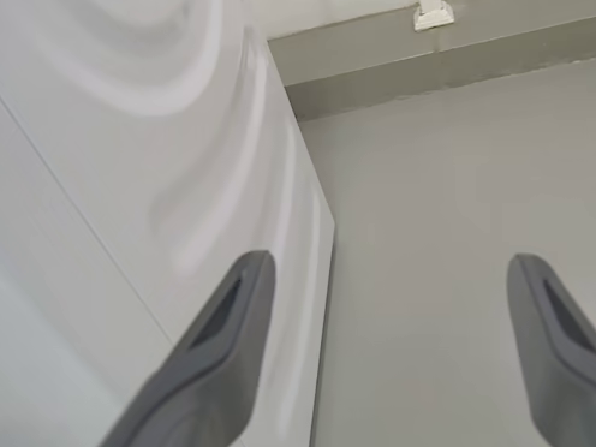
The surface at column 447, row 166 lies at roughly eighty centimetres from the camera.
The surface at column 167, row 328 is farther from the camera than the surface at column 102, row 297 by five centimetres.
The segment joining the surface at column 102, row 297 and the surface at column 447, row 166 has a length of fifty-nine centimetres.
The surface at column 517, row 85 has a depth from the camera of eighty-nine centimetres.
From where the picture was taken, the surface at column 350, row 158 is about ninety centimetres away.
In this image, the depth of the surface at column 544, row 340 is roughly eight centimetres.
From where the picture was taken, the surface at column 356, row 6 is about one hundred six centimetres away.
